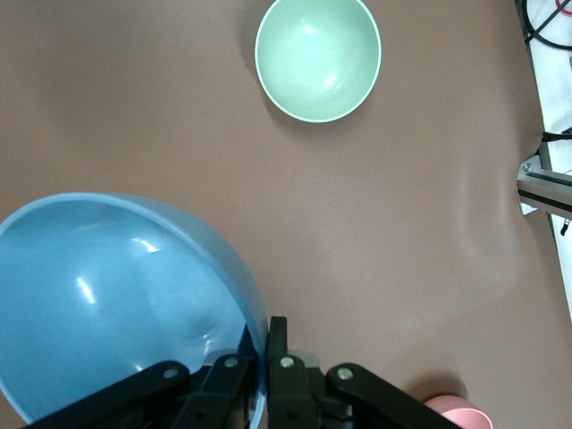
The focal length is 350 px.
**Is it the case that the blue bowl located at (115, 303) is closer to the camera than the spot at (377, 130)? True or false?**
true

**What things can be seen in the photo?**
Blue bowl, mint bowl, pink object, black gripper, metal bar, cables

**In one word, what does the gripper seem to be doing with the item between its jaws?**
Grasping

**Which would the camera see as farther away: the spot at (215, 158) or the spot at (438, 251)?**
spot at (438, 251)

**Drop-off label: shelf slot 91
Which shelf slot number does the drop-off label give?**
Slot 91

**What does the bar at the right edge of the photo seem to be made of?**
It seems to be made of metal.

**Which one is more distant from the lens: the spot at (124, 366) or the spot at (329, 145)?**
spot at (329, 145)

